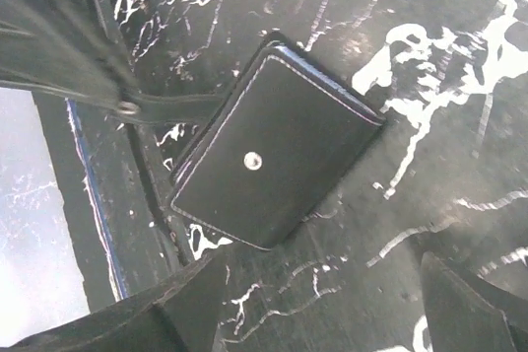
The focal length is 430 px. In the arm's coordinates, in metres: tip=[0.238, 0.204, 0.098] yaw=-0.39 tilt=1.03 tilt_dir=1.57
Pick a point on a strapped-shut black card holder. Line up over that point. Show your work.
Strapped-shut black card holder: at (294, 127)
Going straight down, the gripper lands at: (411, 249)
Gap right in the image ~ -0.045 m
Gap up in the image ~ 0.062 m
Image right, in the arm's axes = (cos(yaw), sin(yaw)) = (cos(-0.39), sin(-0.39)) = (0.925, -0.380)
Image up, in the arm's axes = (-sin(yaw), cos(yaw)) = (0.380, 0.925)
Move = gap right * image right + gap up * image up = -0.045 * (0.925, -0.380) + 0.062 * (0.380, 0.925) = (-0.018, 0.074) m
New position = tip + move = (0.238, 0.204) + (-0.018, 0.074) = (0.220, 0.278) m
Length of the move = sqrt((-0.018)**2 + 0.074**2) = 0.076 m
Lined up already (within 0.02 m)? 0.076 >= 0.02, so no
